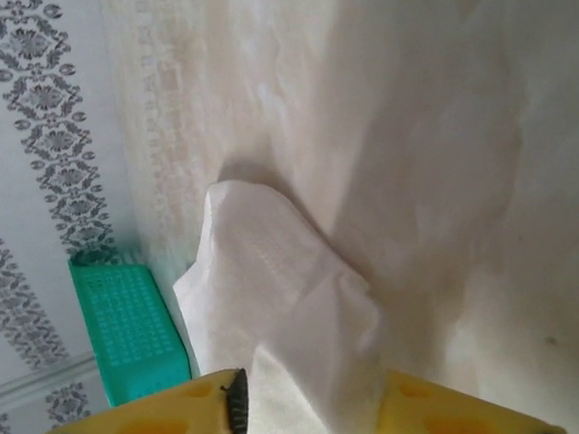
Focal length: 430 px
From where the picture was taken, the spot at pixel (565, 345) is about 8.2 centimetres away.
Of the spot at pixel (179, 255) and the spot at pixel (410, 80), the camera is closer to the spot at pixel (410, 80).
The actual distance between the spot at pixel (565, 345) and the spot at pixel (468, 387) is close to 3.5 centimetres.
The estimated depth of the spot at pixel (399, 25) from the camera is 9.7 centimetres.
